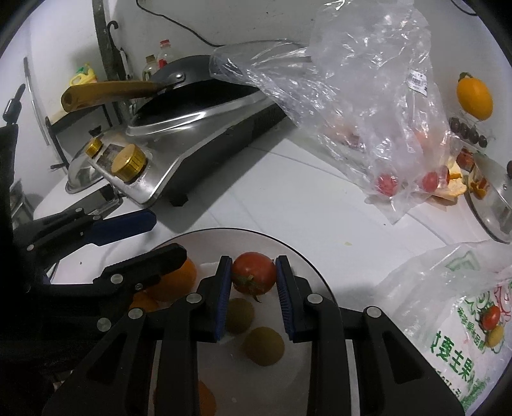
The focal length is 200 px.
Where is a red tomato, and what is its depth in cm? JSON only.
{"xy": [253, 272], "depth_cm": 10.9}
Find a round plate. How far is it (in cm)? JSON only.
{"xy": [298, 256], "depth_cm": 13.8}
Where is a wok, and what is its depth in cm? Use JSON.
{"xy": [198, 93], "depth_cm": 27.9}
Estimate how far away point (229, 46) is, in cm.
27.0
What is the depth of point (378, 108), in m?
0.167
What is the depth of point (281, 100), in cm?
25.8
